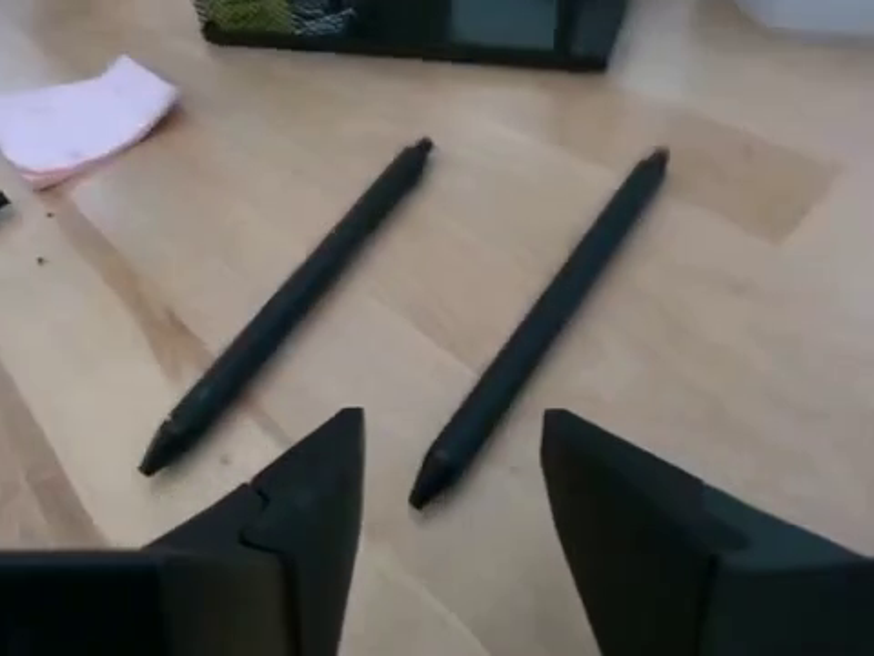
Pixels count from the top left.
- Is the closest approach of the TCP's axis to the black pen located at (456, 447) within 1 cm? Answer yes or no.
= No
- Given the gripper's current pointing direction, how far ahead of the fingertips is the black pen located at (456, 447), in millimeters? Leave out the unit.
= 27
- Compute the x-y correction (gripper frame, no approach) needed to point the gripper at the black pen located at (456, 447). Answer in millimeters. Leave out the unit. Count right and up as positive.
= (4, -20)
